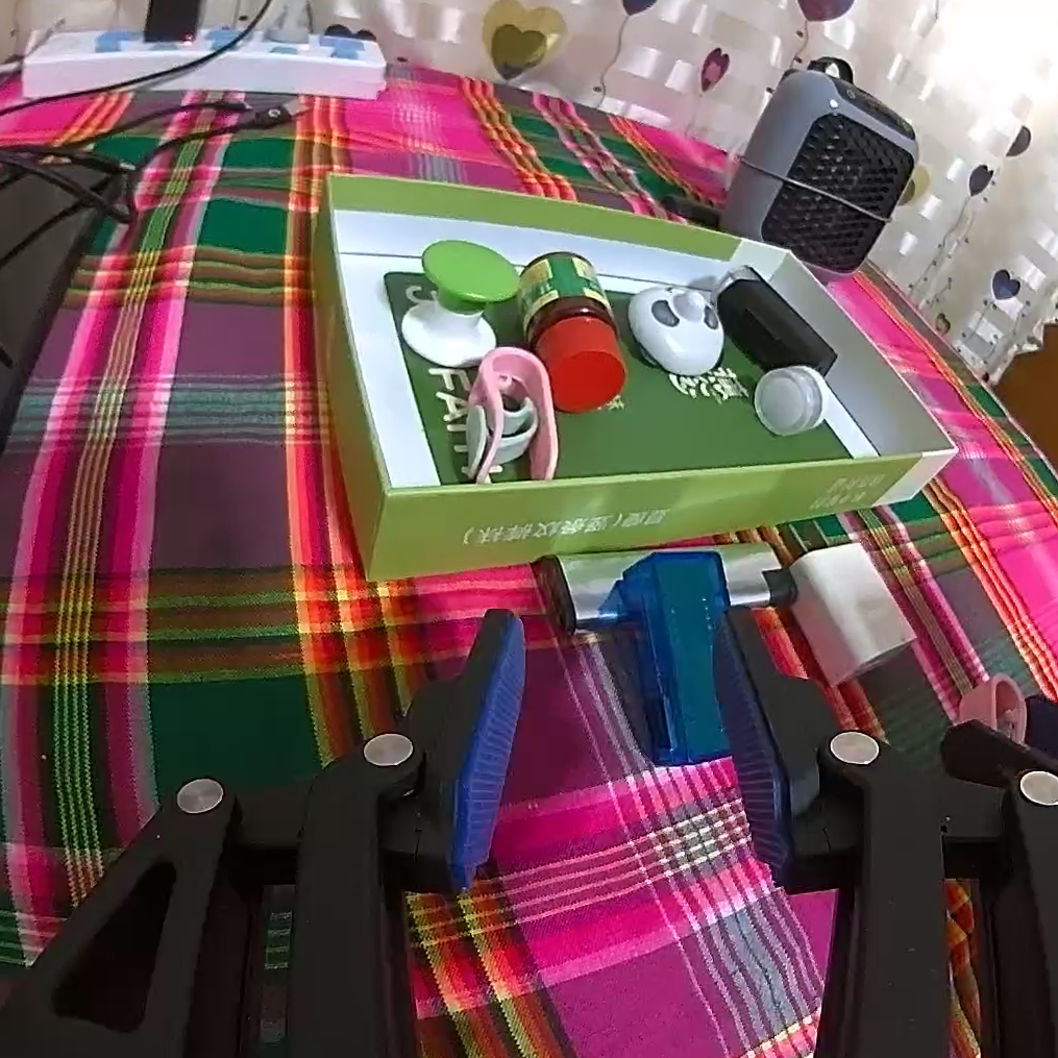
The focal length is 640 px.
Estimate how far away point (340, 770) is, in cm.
7.0
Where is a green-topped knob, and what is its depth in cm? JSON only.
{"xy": [459, 285], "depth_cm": 18.8}
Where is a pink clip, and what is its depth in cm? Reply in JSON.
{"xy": [521, 420], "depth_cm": 18.6}
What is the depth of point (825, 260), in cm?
38.9
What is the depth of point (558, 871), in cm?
11.6
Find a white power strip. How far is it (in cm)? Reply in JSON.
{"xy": [285, 72], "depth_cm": 30.8}
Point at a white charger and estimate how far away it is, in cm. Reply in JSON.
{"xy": [850, 613], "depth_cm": 17.9}
